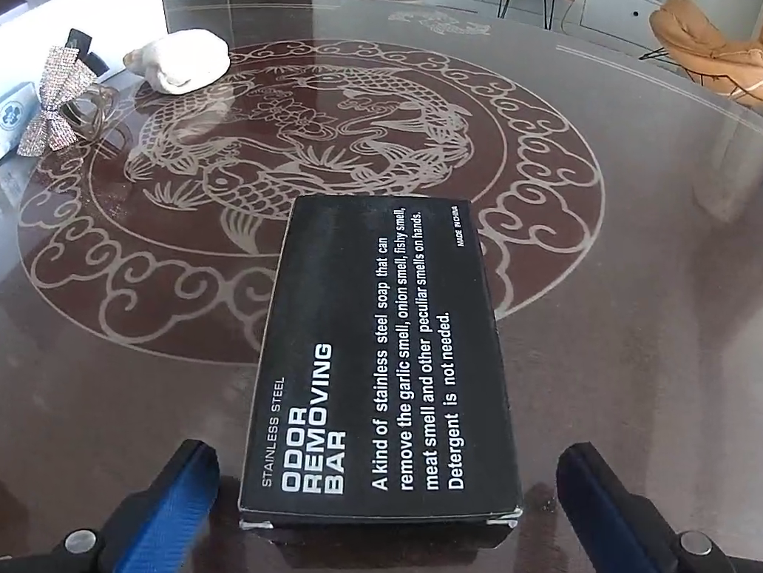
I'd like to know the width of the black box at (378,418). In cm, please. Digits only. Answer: 5.6
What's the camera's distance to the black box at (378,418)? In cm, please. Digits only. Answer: 9.5
